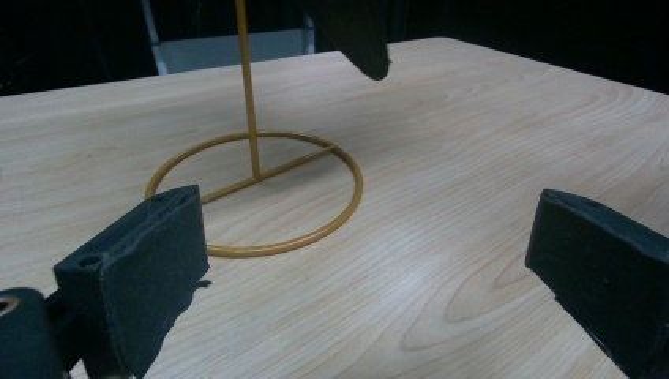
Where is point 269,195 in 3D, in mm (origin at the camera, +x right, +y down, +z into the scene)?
(-48, 4, 250)

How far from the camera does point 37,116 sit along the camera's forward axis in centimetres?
35.6

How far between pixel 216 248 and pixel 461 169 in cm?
20.2

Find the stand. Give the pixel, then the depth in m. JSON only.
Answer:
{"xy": [257, 177], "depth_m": 0.260}

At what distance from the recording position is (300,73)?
0.497 m

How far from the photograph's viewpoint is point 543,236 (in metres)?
0.086

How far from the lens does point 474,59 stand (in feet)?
1.932

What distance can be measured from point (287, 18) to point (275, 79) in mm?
1705

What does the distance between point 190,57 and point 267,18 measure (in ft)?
1.831

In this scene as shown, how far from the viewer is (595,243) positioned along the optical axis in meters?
0.071

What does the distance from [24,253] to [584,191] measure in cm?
38.5

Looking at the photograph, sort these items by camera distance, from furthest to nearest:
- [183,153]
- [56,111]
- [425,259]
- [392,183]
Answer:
[56,111] > [183,153] > [392,183] > [425,259]

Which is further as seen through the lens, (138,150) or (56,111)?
(56,111)

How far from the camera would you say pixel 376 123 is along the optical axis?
1.174 ft

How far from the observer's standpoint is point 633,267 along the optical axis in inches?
2.52

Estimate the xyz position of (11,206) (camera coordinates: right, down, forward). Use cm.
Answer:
(-22.2, 1.1, 23.4)

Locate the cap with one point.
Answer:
[358, 37]

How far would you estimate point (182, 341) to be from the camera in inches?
6.18

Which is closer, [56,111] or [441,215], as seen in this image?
[441,215]
